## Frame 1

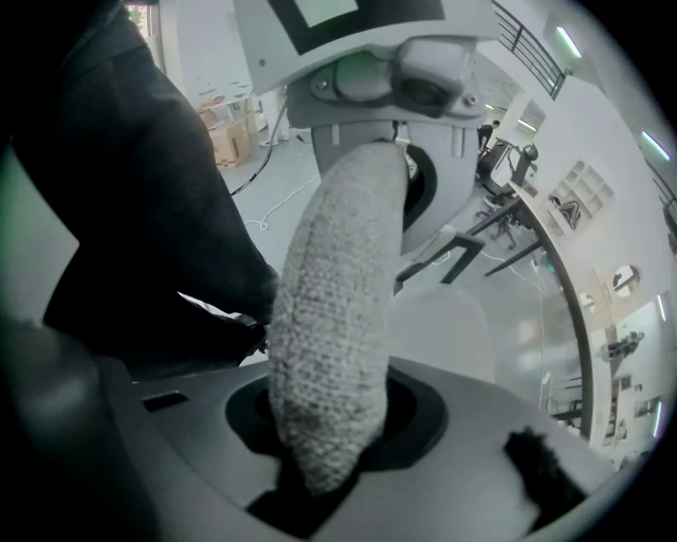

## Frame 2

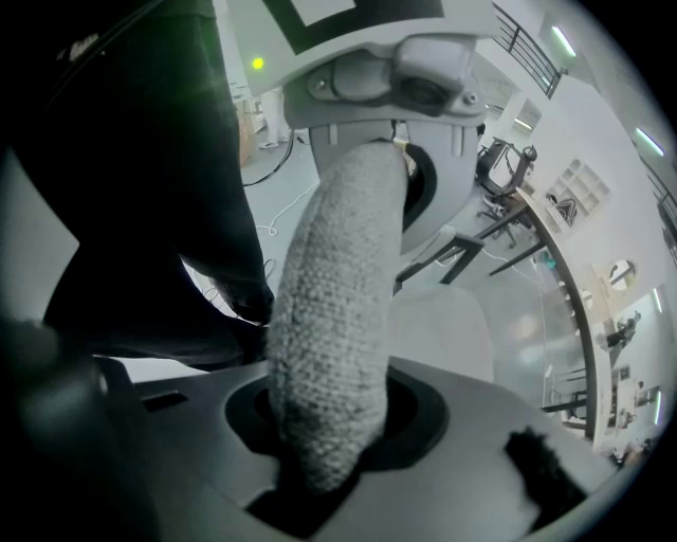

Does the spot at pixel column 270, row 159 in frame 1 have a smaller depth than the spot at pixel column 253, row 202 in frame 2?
no

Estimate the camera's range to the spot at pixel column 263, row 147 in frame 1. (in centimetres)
196 centimeters

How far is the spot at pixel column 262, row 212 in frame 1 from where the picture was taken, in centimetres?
121 centimeters

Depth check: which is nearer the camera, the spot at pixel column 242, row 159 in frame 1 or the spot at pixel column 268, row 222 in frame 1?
the spot at pixel column 268, row 222 in frame 1

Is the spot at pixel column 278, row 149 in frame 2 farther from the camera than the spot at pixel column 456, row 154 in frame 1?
yes

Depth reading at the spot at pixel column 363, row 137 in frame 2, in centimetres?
6 centimeters

